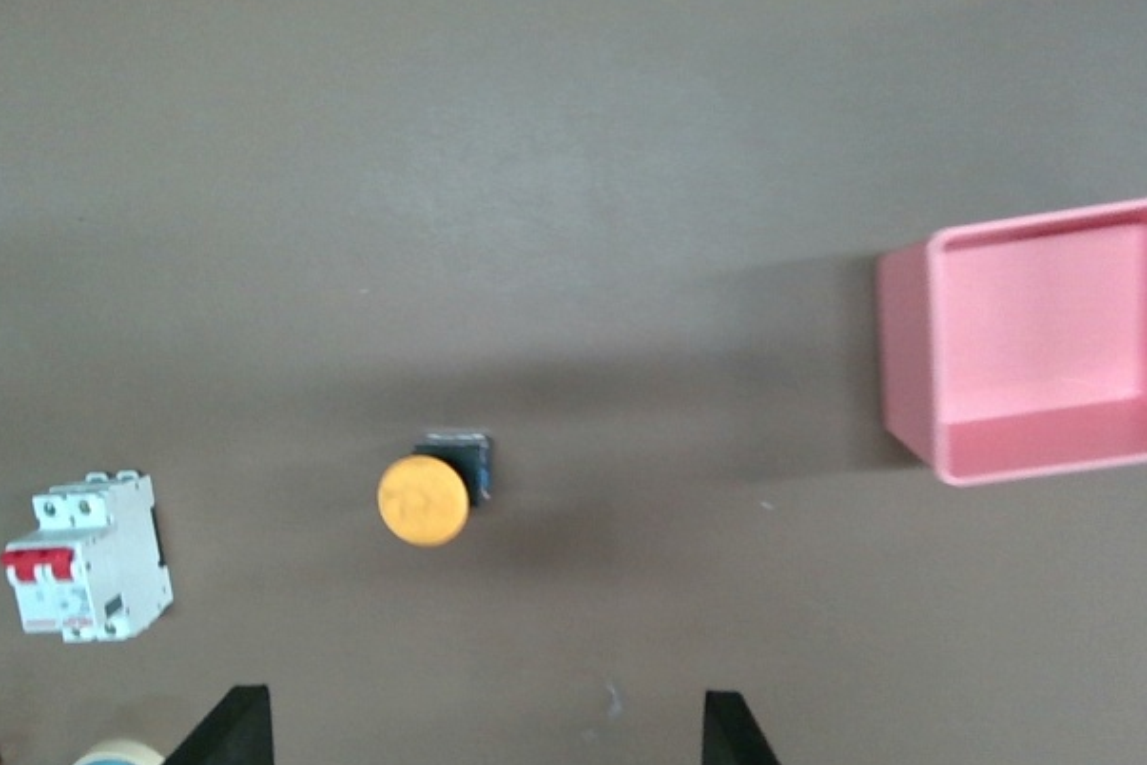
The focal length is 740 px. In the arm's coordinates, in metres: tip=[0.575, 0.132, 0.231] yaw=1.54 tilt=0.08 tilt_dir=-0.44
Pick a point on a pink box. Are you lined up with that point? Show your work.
Pink box: pixel (1043, 446)
Spot straight below the gripper: (531, 474)
Gap right in the image ≈ 0.239 m
Gap up in the image ≈ 0.023 m
Image right, in the arm's axes = (cos(yaw), sin(yaw)) = (cos(1.54), sin(1.54)) = (0.031, 1.000)
Image up, in the arm's axes = (-sin(yaw), cos(yaw)) = (-1.000, 0.031)
Move = gap right * image right + gap up * image up = 0.239 * (0.031, 1.000) + 0.023 * (-1.000, 0.031) = (-0.016, 0.240) m
New position = tip + move = (0.575, 0.132) + (-0.016, 0.240) = (0.559, 0.372) m
Distance to move = sqrt((-0.016)^2 + 0.240^2) = 0.241 m
Lined up (within 0.02 m)? 0.241 >= 0.02, so no
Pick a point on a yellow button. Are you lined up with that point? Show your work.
Yellow button: pixel (428, 499)
Spot straight below the gripper: (531, 474)
Gap right in the image ≈ -0.041 m
Gap up in the image ≈ 0.008 m, after correcting for the viewing angle (in raw pixels, the point is below the landing spot)
Image right, in the arm's axes = (cos(yaw), sin(yaw)) = (cos(1.54), sin(1.54)) = (0.031, 1.000)
Image up, in the arm's axes = (-sin(yaw), cos(yaw)) = (-1.000, 0.031)
Move = gap right * image right + gap up * image up = -0.041 * (0.031, 1.000) + 0.008 * (-1.000, 0.031) = (-0.009, -0.041) m
New position = tip + move = (0.575, 0.132) + (-0.009, -0.041) = (0.566, 0.091) m
Distance to move = sqrt((-0.009)^2 + (-0.041)^2) = 0.042 m
Lined up (within 0.02 m)? 0.042 >= 0.02, so no
